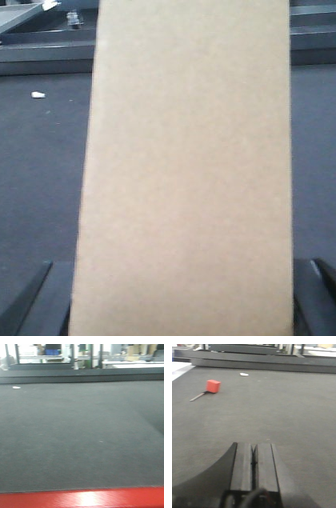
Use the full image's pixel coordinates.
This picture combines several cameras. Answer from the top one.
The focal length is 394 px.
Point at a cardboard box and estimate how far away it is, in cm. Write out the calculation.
Position in the image: (185, 177)
Opposite edges: (82, 191), (291, 191)
Span in pixels = 291 − 82 = 209 px
True span ≈ 4.9 cm
Distance from the camera = focal length × true span ÷ span in pixels = 394 × 4.9 ÷ 209 = 9.2 cm
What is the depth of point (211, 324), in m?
0.088
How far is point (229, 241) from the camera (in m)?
0.090
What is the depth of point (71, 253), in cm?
56.2
